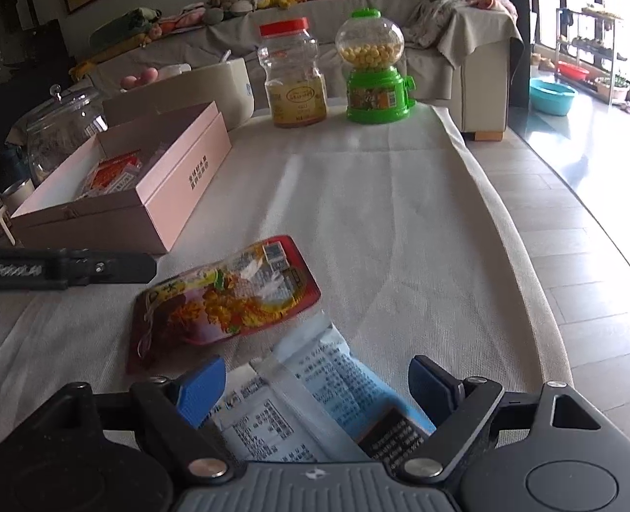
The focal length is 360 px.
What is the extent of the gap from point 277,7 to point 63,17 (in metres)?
1.71

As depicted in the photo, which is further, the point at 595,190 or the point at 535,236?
the point at 595,190

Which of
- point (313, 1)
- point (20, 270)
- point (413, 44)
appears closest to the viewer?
point (20, 270)

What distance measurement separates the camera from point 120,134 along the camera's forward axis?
423 mm

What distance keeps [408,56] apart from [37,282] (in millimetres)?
1577

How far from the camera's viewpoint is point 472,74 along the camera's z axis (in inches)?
53.36

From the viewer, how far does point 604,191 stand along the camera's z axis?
3.808 ft

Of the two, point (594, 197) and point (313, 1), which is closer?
point (594, 197)

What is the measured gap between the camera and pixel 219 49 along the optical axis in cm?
187.0

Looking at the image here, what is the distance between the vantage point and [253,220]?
309mm

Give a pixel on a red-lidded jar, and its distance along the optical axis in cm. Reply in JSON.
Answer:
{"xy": [294, 76], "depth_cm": 43.4}

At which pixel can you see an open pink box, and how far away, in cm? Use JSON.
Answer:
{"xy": [184, 188], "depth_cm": 32.6}

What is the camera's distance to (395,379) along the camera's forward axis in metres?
0.17

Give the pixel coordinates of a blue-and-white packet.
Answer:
[321,399]

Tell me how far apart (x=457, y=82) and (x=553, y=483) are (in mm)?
1675

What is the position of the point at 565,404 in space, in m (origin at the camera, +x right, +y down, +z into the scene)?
(0.062, 0.036, 0.069)

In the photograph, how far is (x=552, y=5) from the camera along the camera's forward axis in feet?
7.63

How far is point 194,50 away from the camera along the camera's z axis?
1876 millimetres

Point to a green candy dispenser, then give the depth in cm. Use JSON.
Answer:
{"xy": [375, 71], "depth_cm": 41.4}

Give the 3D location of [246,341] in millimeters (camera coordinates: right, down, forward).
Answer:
(-40, 50, 207)

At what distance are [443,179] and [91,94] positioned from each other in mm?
820
